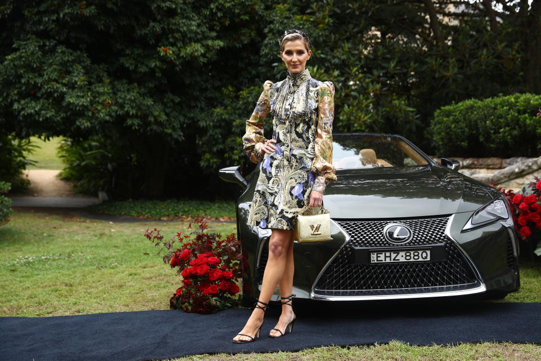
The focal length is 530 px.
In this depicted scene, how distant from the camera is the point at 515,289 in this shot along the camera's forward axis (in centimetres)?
351

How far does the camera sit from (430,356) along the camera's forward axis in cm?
280

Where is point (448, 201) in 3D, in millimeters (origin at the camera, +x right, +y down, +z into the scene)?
(1179, 140, 3541)

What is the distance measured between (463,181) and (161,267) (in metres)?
3.24

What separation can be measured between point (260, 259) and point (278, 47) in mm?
7839

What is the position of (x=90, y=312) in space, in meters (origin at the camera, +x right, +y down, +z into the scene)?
(-1.38, 1.01, 4.09)

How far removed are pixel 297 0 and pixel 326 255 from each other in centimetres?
910

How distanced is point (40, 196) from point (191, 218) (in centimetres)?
659

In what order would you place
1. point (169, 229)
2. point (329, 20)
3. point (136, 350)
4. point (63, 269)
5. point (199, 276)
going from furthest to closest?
point (329, 20), point (169, 229), point (63, 269), point (199, 276), point (136, 350)

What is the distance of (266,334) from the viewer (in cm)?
326

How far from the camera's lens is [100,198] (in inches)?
558

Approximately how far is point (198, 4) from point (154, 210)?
14.3 ft

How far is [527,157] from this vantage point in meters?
7.42

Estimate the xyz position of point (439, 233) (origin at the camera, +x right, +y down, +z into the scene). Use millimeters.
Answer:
(1066, 332, 3363)

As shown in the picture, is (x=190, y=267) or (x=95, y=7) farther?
(x=95, y=7)

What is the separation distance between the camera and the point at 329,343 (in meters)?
3.01

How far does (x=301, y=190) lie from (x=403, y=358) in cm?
104

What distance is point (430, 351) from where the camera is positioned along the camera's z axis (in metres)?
2.87

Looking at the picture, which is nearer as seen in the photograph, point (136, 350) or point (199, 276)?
point (136, 350)

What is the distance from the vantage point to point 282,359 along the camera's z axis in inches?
111

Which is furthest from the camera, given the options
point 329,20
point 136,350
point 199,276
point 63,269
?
point 329,20

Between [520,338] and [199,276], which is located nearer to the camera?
[520,338]

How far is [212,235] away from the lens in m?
4.25
